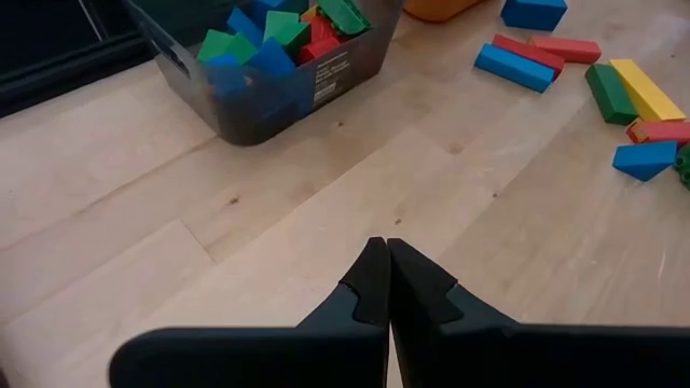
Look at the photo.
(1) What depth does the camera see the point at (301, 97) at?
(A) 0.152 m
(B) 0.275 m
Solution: B
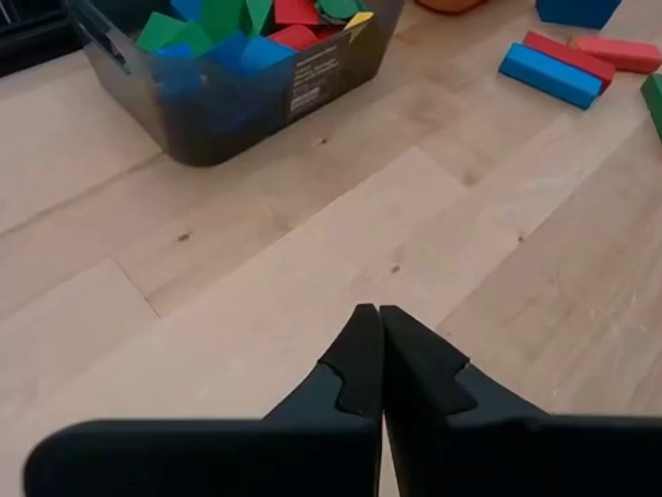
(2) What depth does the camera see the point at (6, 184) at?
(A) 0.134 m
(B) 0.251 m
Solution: B
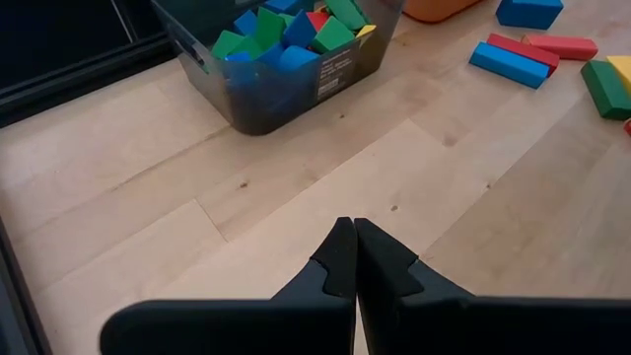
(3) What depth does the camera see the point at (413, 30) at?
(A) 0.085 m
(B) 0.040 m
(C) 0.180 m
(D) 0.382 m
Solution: D
